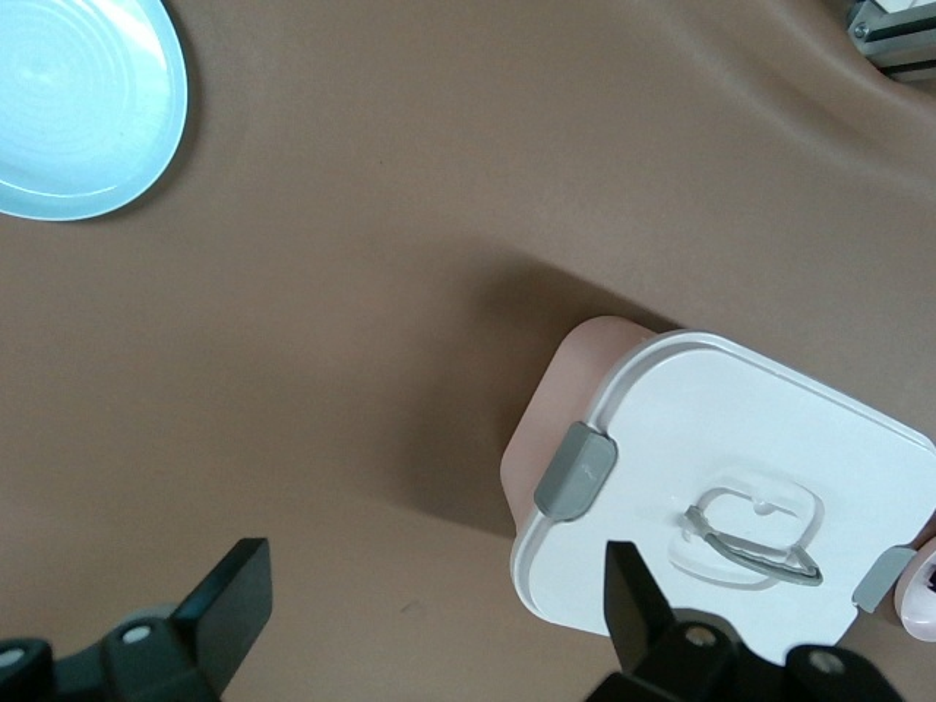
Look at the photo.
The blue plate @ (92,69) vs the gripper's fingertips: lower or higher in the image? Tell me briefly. In the image, the blue plate @ (92,69) appears higher than the gripper's fingertips.
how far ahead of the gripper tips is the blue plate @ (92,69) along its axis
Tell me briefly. Looking down the gripper's axis, the fingertips are behind the blue plate @ (92,69) by 21.9cm.
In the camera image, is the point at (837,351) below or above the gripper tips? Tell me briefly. In the camera image, the point at (837,351) is above the gripper tips.
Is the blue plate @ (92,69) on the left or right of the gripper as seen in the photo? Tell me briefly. Measured against the claw, the blue plate @ (92,69) lies left.
